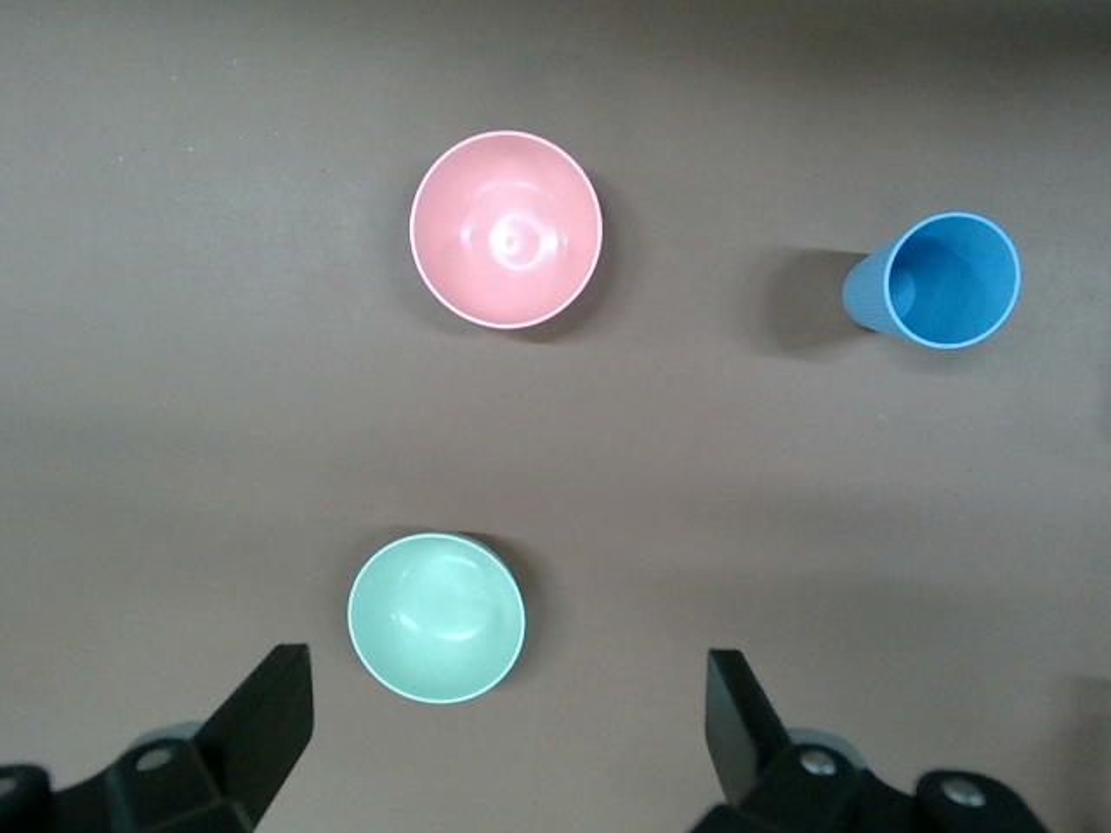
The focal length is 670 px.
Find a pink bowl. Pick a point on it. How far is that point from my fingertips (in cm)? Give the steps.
Where the fingertips would meet: pixel (515, 663), depth ≈ 16.4 cm
Pink bowl: pixel (507, 212), depth ≈ 50.7 cm
Ahead = object depth − fingertip depth = 50.7 − 16.4 = 34.3 cm
Right of the fingertips ≈ -2.8 cm
Down from the fingertips ≈ -21.6 cm
Distance = √(ahead² + right² + down²) = √(34.3² + (-2.8)² + (-21.6)²) = 40.6 cm
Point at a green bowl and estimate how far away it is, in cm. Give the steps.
Pixel: (434, 606)
Edge pixels: (398, 541), (474, 695)
Size in the image = √((474 − 398)² + (695 − 541)²) = 172 px
True size ≈ 13.5 cm
Depth = focal length × true size / size in the image = 670 × 13.5 / 172 = 52.6 cm
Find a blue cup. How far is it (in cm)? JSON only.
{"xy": [940, 287], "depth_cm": 48.3}
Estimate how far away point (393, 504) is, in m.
0.55
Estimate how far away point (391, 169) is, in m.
0.52
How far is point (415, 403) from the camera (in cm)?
54.3
